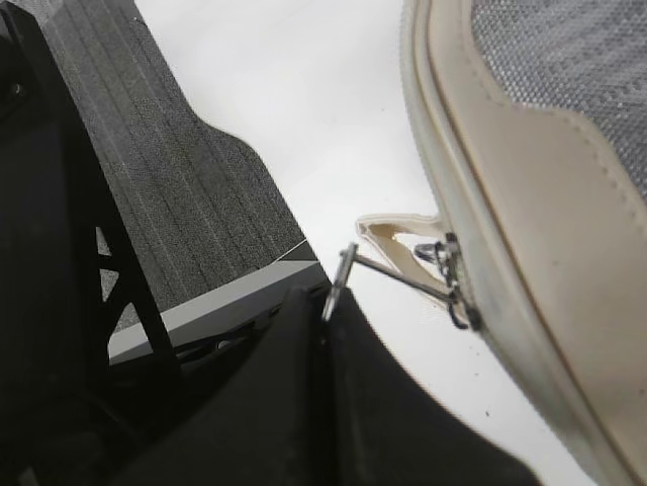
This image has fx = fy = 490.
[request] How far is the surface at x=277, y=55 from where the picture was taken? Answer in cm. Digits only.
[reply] 30.0
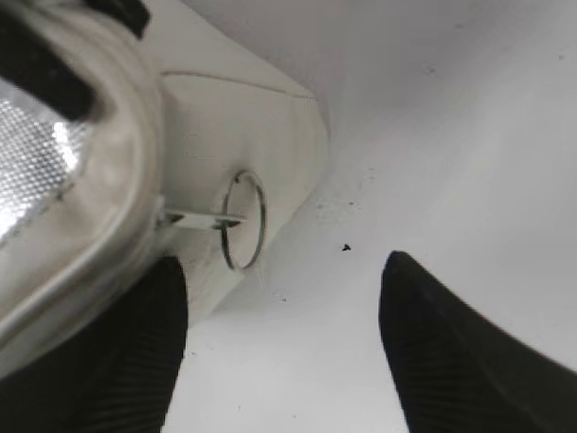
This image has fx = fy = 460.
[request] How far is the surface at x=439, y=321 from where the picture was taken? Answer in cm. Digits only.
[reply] 8.7
